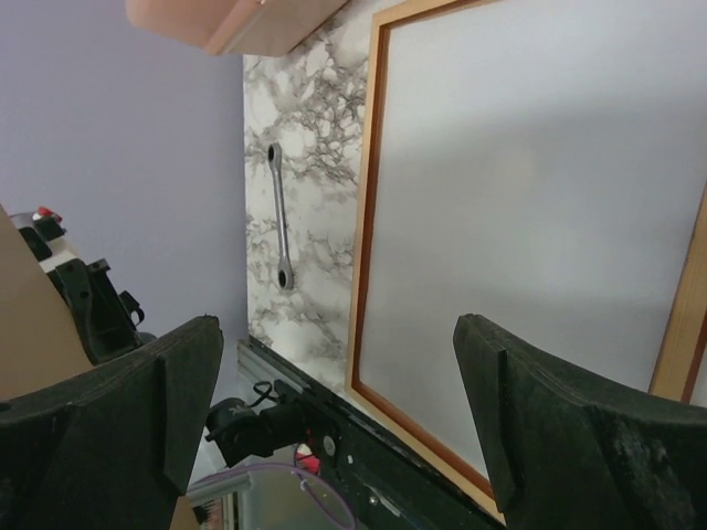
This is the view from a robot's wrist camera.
distant one of the surface at 129,343, the surface at 460,342: the surface at 129,343
